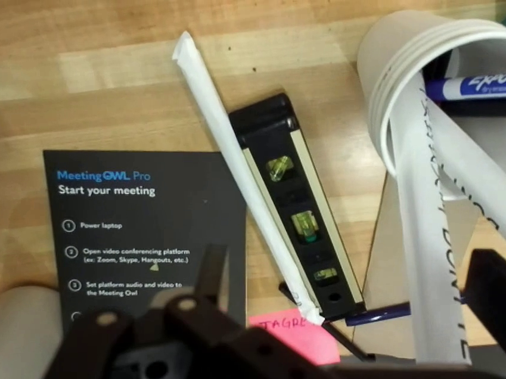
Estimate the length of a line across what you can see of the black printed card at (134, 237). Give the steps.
True size: about 14.5 cm
Opposite edges: (53, 240), (245, 233)
Size in pixels = sqrt((245 - 53)^2 + (240 - 233)^2) = 192 px
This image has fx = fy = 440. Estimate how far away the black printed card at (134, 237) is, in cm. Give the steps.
Distance = focal length * true size / size in pixels = 440 * 14.5 / 192 = 33.2 cm
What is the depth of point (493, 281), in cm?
14.2
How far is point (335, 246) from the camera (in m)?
0.347
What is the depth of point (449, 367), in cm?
9.6
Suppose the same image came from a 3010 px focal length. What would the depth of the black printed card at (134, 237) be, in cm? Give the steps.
Distance = focal length * true size / size in pixels = 3010 * 14.5 / 192 = 227.3 cm
